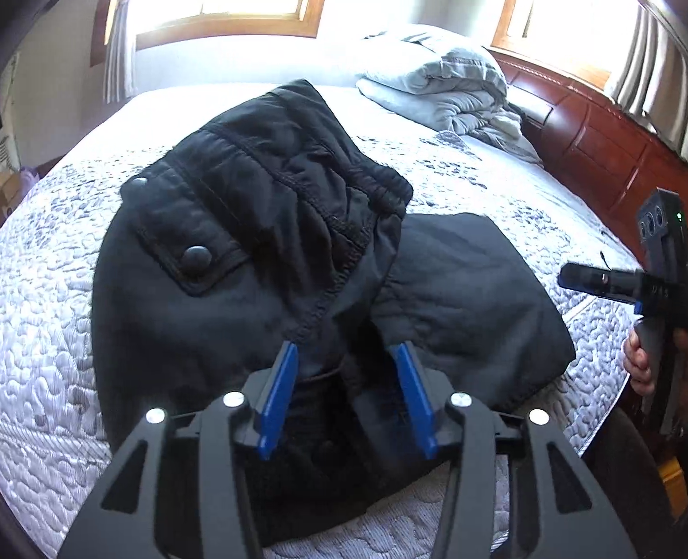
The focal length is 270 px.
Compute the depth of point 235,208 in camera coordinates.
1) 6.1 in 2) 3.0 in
1)
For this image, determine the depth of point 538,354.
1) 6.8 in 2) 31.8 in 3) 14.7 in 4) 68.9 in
1)
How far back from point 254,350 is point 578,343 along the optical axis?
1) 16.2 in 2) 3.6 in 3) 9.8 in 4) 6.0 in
4)
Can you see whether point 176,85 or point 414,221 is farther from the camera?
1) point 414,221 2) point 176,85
2)
